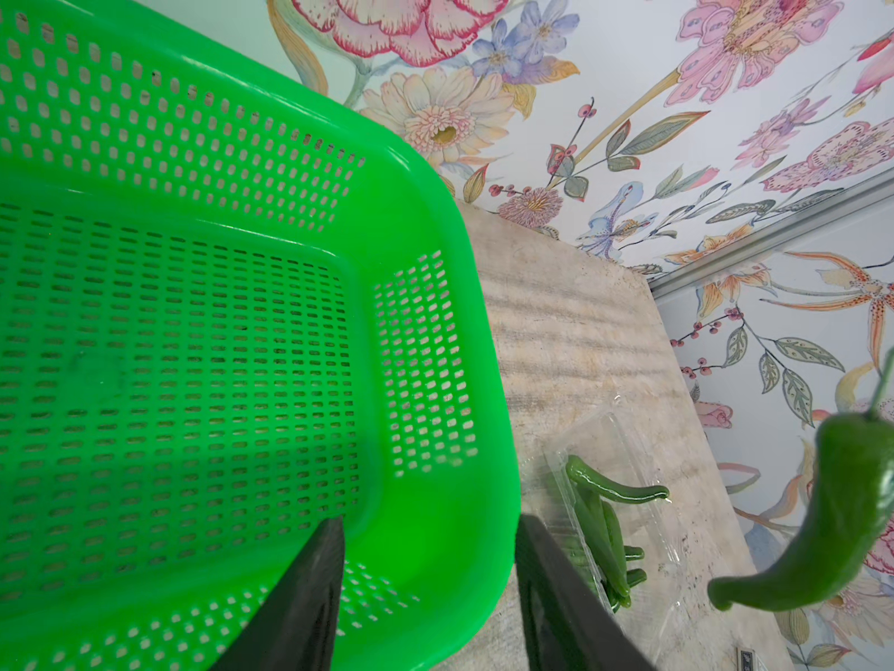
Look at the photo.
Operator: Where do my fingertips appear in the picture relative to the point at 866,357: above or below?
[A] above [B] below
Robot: B
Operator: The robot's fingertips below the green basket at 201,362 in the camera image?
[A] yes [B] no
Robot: A
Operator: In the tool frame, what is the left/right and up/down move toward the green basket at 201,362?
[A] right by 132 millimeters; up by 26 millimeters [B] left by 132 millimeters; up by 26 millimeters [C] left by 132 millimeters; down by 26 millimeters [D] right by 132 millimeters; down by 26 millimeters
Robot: C
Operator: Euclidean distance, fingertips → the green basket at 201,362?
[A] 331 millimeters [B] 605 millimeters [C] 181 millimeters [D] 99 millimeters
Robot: C
